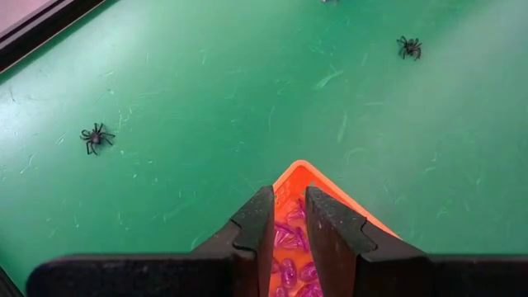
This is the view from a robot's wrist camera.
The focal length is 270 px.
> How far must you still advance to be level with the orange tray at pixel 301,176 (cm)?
9.9
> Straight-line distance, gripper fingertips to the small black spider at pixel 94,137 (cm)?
24.6
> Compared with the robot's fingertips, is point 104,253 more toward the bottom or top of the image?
bottom
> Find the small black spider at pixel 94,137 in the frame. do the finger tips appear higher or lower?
lower
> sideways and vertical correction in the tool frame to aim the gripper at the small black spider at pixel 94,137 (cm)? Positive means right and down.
[-18.5, +2.4]
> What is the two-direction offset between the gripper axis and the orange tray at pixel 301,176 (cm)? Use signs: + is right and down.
[+1.8, +3.7]
